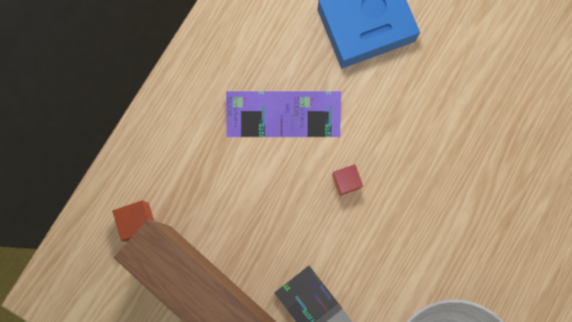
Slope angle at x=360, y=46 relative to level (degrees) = 0
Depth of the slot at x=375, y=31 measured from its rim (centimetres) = 0.7
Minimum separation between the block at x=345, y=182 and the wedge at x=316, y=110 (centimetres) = 4.6
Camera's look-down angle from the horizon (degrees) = 81
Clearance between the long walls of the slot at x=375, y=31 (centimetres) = 1.1
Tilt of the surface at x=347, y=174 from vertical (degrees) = 90
